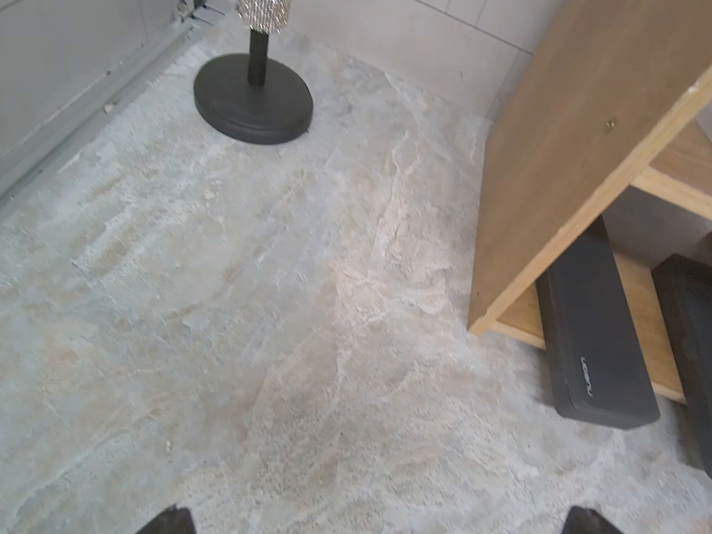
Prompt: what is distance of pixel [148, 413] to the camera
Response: Looks like 24.0cm.

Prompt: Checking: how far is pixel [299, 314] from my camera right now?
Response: The camera is 29.4cm from pixel [299, 314].

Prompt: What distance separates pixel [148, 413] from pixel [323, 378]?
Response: 10.5cm

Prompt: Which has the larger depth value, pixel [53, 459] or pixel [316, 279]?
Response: The farther one is pixel [316, 279].

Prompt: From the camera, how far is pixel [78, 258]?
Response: Looks like 28.3cm.

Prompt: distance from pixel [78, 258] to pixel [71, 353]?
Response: Best guess: 6.5cm.

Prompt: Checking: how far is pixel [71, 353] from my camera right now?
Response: It's 25.0cm away.

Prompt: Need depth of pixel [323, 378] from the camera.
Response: That's 27.2cm.

